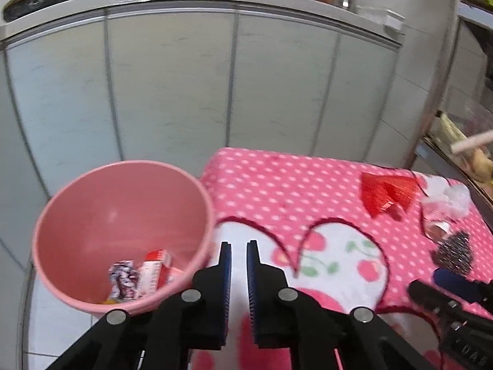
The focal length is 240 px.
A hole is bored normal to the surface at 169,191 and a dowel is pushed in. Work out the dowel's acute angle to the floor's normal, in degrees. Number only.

77

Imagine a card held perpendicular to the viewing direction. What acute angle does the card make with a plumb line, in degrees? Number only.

40

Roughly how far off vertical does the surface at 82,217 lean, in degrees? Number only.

12

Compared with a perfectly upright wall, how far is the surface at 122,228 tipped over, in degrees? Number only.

12

